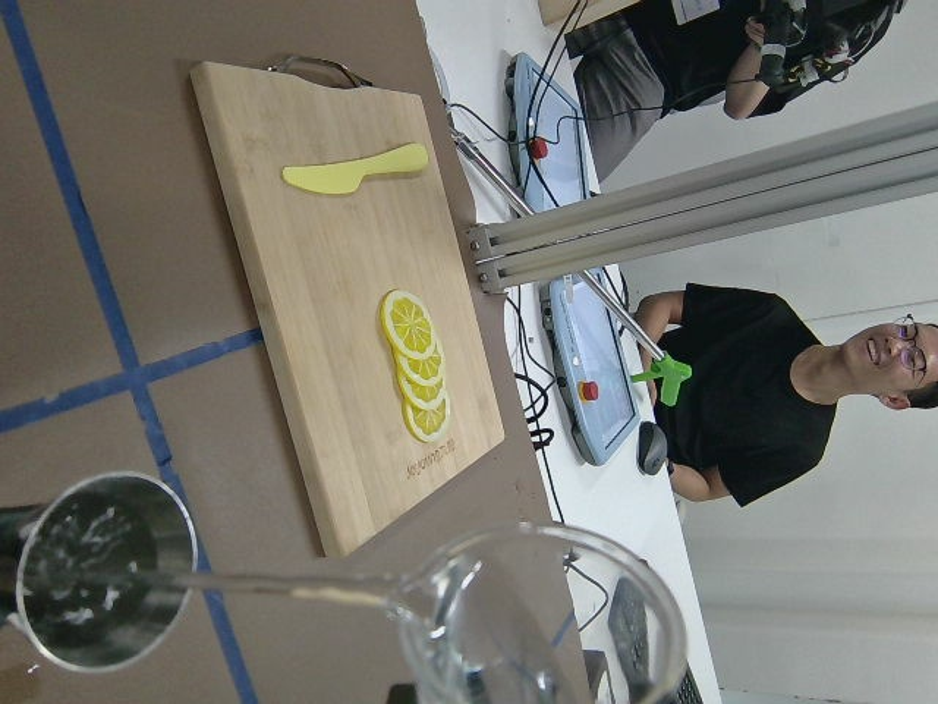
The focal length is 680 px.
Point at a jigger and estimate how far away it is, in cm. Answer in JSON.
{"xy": [74, 553], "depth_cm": 18.6}
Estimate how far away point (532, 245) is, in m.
0.633
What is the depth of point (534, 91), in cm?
104.5
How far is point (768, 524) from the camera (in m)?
2.610
